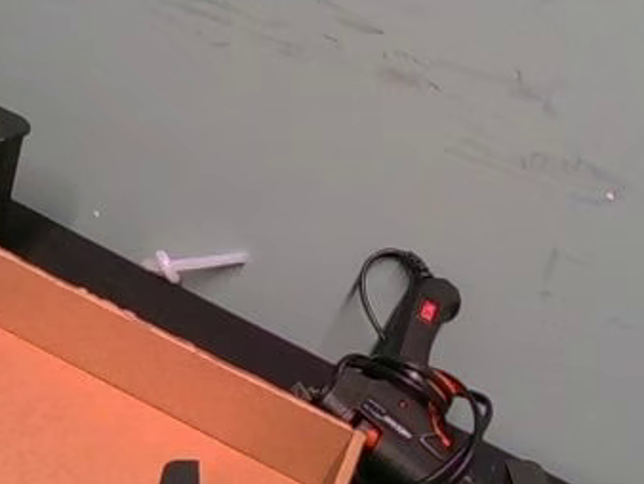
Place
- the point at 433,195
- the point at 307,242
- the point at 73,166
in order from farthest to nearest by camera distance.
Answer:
the point at 73,166, the point at 307,242, the point at 433,195

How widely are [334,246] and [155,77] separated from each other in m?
0.139

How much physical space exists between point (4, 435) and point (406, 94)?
0.246m

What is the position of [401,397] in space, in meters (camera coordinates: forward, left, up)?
(0.351, -0.037, -0.073)

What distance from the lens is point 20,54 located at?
44.7 centimetres

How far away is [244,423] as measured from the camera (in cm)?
34.0

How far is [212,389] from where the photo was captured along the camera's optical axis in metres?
0.339

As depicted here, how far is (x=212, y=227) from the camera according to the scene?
44.3cm

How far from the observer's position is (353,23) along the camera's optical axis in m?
0.382

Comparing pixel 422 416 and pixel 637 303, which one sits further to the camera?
pixel 637 303

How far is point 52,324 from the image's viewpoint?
13.89 inches

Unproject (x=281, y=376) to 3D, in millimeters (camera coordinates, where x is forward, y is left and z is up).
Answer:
(408, 22, -73)

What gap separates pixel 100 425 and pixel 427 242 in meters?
0.191

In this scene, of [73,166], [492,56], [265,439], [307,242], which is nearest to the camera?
[265,439]

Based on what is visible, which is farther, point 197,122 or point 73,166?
point 73,166

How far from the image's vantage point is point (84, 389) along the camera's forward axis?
0.346m

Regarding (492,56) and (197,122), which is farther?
(197,122)

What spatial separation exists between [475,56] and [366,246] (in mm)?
117

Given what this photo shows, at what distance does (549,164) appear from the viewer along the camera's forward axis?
0.375 meters

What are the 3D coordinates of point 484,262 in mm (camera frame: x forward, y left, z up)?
(400, -87, -11)

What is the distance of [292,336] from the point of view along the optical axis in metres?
0.451

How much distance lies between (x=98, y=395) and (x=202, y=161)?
0.492 ft

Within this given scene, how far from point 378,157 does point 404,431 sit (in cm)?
14.4
